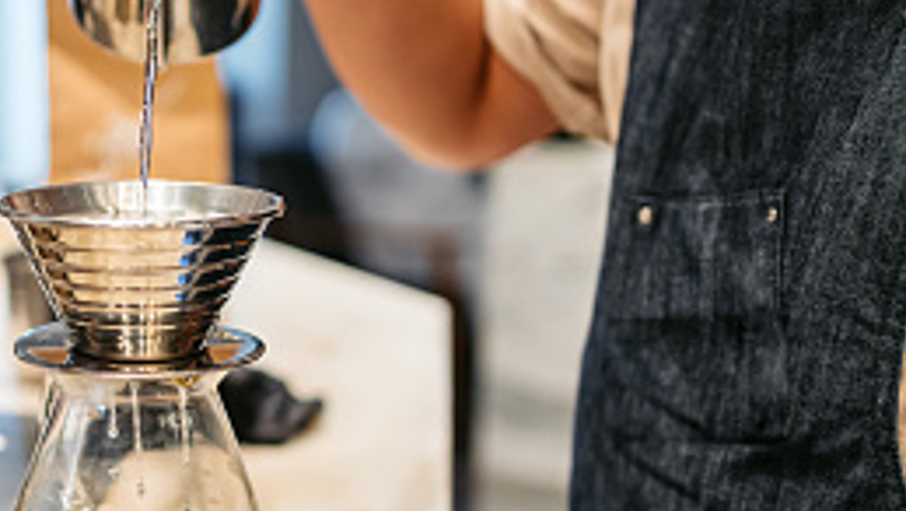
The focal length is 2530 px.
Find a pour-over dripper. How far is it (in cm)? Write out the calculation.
Location: (138, 260)
Endpoints: (29, 260), (250, 257)
Size in the image = sqrt((250 - 29)**2 + (260 - 257)**2) = 221 px
Actual size ~ 8.6 cm
Depth = focal length * actual size / size in the image = 2530 * 8.6 / 221 = 98.5 cm
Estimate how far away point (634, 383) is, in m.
1.28
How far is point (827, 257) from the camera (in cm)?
116.0
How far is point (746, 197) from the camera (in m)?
1.21
